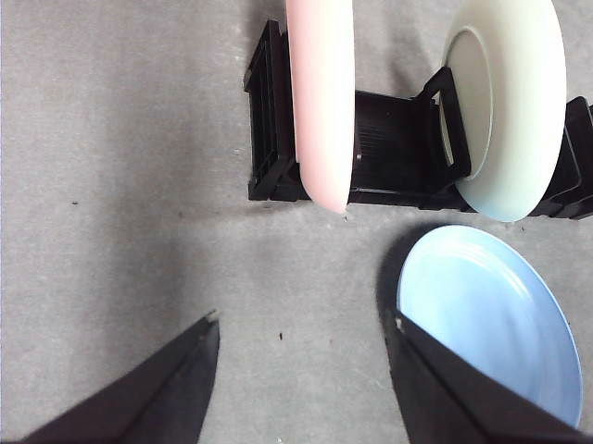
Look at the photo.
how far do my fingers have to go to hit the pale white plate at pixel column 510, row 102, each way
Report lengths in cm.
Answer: right 13.1, then up 4.8, then forward 17.6
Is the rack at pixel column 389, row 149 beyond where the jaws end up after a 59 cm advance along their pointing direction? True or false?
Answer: False
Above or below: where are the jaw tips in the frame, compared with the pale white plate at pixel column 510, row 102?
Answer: Below
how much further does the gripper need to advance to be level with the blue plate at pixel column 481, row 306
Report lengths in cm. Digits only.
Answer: 24.7
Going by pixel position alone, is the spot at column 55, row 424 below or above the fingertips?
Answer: Below
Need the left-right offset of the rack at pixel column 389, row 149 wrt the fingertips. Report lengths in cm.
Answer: right 8.5
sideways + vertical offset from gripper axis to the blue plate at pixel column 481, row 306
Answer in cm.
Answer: right 17.0, then down 14.7
